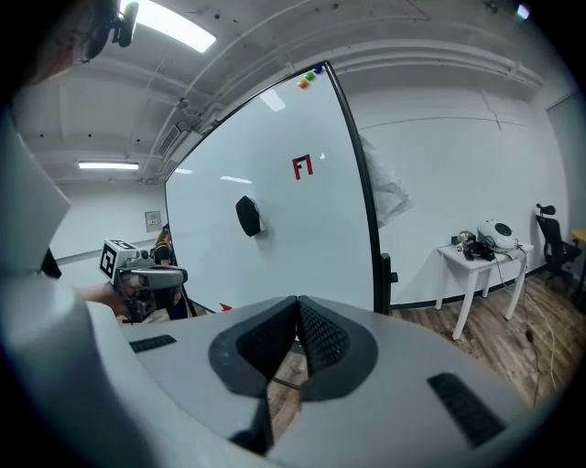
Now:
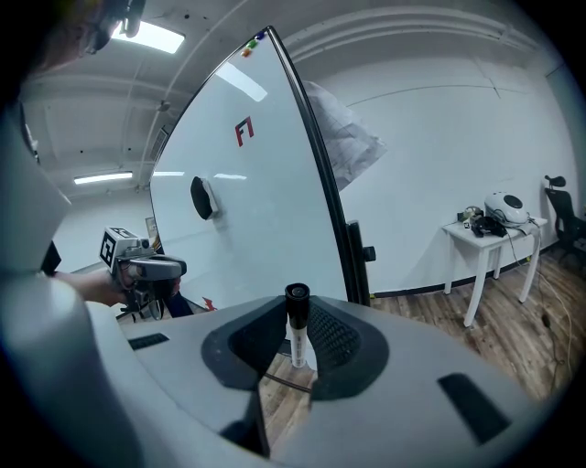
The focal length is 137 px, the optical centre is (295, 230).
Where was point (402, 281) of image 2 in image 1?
[397, 296]
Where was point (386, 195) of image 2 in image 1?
hidden
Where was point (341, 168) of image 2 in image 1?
[380, 214]
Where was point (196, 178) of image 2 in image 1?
[245, 198]
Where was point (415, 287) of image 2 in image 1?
[408, 302]
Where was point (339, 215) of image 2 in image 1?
[377, 249]
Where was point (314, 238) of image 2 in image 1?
[355, 263]
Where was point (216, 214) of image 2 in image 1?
[262, 232]
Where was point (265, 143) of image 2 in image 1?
[323, 183]
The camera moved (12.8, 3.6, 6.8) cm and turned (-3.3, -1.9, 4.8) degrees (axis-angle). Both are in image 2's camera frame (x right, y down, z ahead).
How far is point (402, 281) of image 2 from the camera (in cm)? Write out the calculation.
In image 1: (397, 296)
Lens distortion: too large to triangulate
Depth by eye ≈ 122.1 cm
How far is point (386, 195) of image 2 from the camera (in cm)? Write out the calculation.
In image 1: hidden, so can't triangulate
Depth by eye ≈ 115.4 cm
